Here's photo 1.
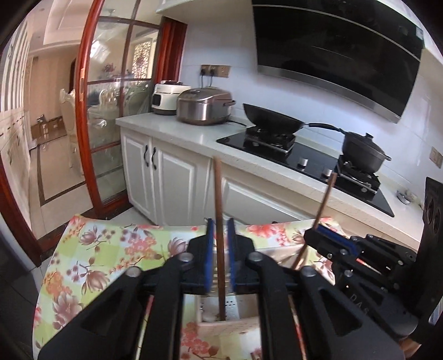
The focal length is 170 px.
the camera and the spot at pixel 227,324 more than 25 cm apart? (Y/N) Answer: N
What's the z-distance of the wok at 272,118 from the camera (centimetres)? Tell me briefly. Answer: Somewhere near 64.2 cm.
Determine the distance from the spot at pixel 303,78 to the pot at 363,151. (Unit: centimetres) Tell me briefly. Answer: Around 51.5 cm, point to point.
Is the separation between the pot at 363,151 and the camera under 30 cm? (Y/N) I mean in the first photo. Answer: N
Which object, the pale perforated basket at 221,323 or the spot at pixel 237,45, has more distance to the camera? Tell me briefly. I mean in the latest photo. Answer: The spot at pixel 237,45 is further away.
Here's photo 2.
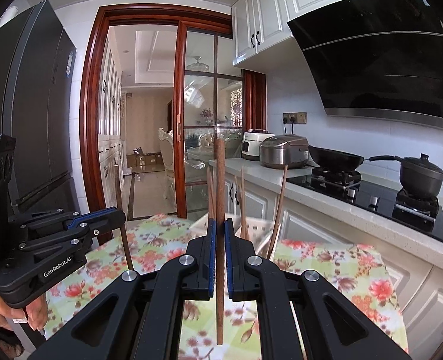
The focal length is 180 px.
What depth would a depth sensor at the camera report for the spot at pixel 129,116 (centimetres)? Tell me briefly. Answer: About 493.6 cm.
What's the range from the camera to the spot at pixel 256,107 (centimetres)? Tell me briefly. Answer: Roughly 166.2 cm.
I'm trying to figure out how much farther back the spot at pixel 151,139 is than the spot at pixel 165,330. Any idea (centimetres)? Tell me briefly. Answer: Estimated 543.2 cm.
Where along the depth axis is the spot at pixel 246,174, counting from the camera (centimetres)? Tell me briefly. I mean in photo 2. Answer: I'd estimate 102.6 cm.
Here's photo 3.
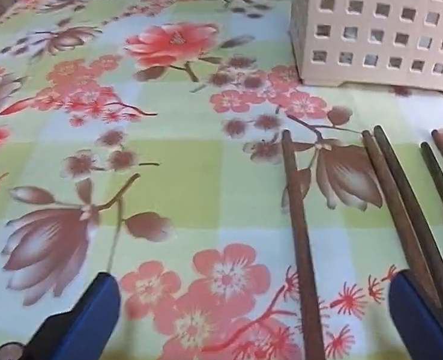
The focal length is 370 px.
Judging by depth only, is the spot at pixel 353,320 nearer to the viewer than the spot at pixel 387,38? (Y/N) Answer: Y
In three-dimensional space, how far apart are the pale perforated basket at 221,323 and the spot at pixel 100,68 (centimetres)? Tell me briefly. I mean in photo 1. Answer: Around 137.9 cm.
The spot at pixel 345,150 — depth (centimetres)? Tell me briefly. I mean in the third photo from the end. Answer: Looks like 59.8 cm.
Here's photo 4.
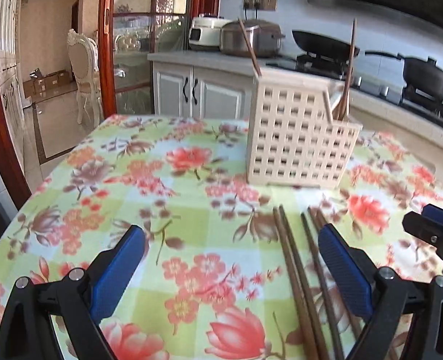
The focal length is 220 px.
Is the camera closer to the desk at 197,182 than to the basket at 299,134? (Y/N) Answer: N
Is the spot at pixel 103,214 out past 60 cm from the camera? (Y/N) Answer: N
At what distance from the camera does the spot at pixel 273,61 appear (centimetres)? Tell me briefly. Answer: 92.5 cm from the camera.
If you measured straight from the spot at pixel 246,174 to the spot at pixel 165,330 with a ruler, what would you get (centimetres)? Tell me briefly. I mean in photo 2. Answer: I get 100.0 cm.
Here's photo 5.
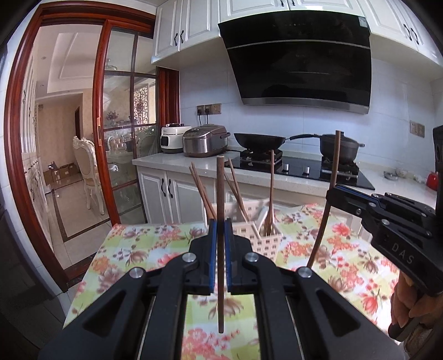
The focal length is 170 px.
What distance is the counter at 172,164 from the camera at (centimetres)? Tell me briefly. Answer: Maybe 102.3 cm.
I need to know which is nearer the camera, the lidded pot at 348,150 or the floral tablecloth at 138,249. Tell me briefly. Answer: The floral tablecloth, by the look of it.
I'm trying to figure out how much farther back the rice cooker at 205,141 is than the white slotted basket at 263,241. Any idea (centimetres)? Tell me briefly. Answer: By about 81.4 cm.
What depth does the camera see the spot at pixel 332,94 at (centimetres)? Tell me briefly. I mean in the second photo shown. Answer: It's 84.3 cm away.
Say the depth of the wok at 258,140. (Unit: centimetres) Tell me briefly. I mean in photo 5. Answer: Approximately 86.4 cm.
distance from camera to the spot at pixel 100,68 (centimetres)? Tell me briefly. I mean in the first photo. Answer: Somewhere near 74.8 cm.
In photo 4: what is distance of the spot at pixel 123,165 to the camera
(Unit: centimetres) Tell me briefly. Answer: Looks like 33.7 cm.
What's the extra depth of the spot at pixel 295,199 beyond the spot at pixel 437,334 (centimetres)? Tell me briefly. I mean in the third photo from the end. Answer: 9.2 cm.
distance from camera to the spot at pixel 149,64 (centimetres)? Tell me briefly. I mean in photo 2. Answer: 339.6 cm or so.
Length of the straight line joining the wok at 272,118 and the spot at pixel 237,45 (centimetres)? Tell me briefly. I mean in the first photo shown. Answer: approx 74.7 cm
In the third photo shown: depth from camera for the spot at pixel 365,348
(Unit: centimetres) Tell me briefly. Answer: Estimated at 12.3 cm.
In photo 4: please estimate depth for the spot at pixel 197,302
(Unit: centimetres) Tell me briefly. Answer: The depth is 17.6 cm.
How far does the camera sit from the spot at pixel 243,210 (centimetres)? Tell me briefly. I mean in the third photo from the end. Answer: It's about 16.9 cm away.
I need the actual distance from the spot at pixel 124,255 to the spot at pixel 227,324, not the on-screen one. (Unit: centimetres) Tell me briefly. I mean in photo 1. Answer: My estimate is 27.3 cm.
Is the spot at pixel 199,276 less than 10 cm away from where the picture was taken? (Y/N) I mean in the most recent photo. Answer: Y
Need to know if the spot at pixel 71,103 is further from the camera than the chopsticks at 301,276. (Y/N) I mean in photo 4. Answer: Y
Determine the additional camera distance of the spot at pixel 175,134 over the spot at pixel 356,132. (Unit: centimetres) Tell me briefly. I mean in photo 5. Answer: Something like 44.2 cm.
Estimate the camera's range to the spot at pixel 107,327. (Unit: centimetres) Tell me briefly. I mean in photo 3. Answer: That's 10.8 cm.
